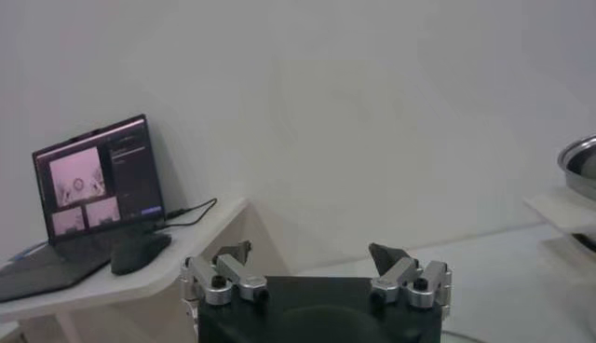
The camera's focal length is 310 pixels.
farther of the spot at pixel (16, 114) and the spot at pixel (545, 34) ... the spot at pixel (16, 114)
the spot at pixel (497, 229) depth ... 0.63 metres
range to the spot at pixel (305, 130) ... 0.67 metres
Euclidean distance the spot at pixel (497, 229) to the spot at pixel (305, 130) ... 0.45 metres
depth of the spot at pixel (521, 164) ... 0.60 metres
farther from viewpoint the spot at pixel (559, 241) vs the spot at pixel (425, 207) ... the spot at pixel (425, 207)
